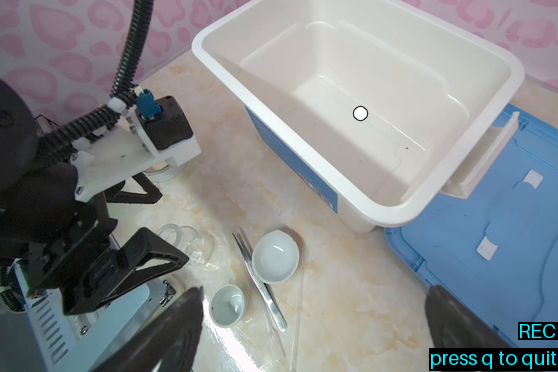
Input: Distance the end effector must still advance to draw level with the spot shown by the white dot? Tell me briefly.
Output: The spot shown by the white dot: 14.5 inches.
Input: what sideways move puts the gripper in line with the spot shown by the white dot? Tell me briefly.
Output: Best guess: 3.7 inches right.
